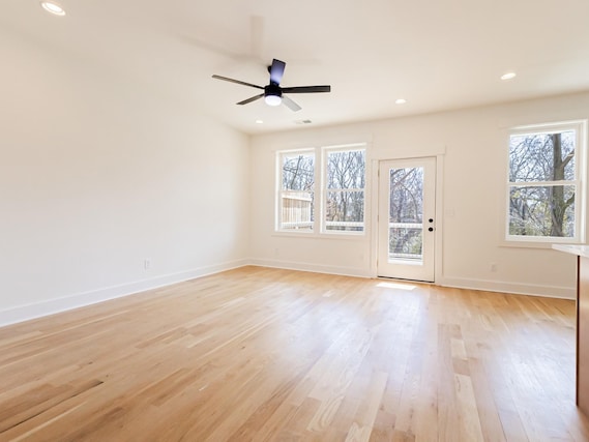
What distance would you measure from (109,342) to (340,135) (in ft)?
15.4

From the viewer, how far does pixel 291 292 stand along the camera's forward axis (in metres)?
4.11

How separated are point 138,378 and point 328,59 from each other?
339 centimetres

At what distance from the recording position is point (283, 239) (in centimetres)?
601

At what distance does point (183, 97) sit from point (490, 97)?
444 centimetres

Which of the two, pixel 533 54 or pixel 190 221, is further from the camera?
pixel 190 221

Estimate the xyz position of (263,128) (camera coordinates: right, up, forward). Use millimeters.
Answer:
(-618, 1847, 5804)

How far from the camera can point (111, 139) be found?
3666 mm

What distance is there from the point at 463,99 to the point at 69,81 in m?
5.06

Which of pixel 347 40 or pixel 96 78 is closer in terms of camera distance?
pixel 347 40

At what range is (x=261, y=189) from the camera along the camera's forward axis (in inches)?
246

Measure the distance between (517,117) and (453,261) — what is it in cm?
232

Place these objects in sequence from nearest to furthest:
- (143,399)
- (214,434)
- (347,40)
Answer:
(214,434) → (143,399) → (347,40)

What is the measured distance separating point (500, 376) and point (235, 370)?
6.05ft

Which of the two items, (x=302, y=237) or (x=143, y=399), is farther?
(x=302, y=237)

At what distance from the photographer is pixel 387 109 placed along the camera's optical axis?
182 inches

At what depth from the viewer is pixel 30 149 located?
295cm

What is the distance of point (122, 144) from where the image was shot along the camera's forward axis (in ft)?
12.5

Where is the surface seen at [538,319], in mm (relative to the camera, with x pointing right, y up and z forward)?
(2667, -1072, 3142)

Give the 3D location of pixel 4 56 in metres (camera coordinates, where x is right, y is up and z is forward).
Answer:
(-2.75, 1.57, 2.77)

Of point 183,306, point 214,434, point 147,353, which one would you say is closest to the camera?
point 214,434

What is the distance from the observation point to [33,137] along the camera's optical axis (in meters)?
2.97

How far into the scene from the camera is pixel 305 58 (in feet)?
10.3
